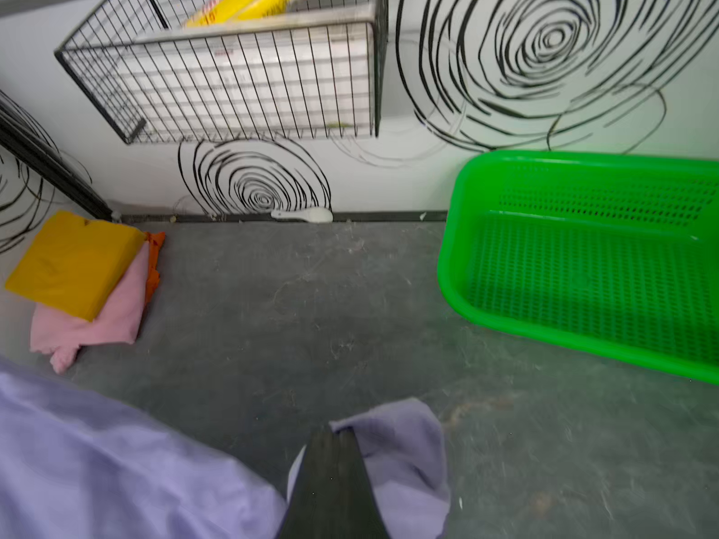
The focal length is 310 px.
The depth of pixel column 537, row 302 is forty-six centimetres.
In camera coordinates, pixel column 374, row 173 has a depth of fifty-four centimetres.
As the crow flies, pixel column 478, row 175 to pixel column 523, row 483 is thirty-eight centimetres.
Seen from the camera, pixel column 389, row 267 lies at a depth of fifty-three centimetres.
